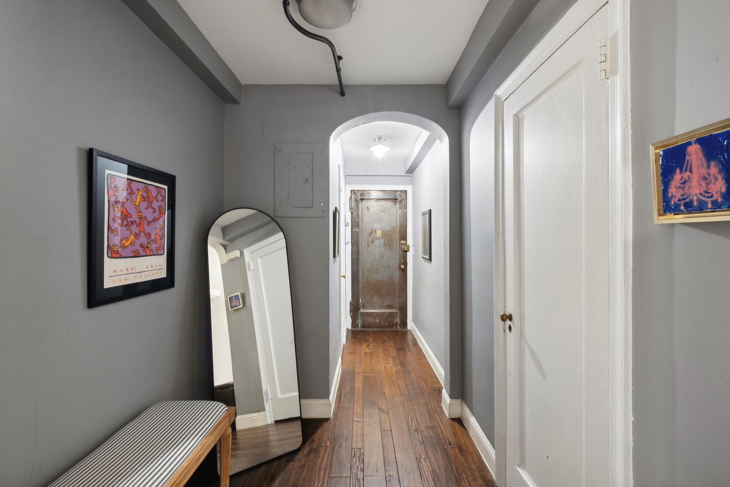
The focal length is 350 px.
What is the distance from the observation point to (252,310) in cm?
228

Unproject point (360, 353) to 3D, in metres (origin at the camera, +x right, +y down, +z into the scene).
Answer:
(-0.05, 1.29, 4.10)

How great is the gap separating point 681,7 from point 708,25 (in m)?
0.10

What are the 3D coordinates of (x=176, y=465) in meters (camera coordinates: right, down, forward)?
(-0.65, 0.77, 1.21)

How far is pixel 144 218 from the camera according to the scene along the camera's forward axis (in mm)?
1593

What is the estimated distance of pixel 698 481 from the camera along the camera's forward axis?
29.5 inches

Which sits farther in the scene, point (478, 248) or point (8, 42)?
point (478, 248)

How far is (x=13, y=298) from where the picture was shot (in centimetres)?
101

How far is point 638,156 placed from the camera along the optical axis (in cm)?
90

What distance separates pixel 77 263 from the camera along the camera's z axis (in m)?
1.24

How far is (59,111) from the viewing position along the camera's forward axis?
1159 mm

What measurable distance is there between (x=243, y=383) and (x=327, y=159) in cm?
164

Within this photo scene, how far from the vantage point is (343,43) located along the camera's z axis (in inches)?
79.6

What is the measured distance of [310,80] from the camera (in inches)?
98.9

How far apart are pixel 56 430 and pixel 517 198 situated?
2.01m

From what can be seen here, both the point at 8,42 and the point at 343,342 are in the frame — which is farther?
the point at 343,342

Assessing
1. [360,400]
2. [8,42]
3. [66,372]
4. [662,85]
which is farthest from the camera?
[360,400]

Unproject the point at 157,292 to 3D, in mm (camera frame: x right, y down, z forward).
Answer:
(-1028, 243, 1726)

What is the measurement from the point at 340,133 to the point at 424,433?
7.53 ft

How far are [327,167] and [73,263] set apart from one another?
67.3 inches

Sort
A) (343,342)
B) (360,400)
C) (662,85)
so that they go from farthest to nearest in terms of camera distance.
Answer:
(343,342), (360,400), (662,85)

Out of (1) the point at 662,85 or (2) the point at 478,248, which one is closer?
(1) the point at 662,85

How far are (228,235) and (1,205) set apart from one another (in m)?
1.33
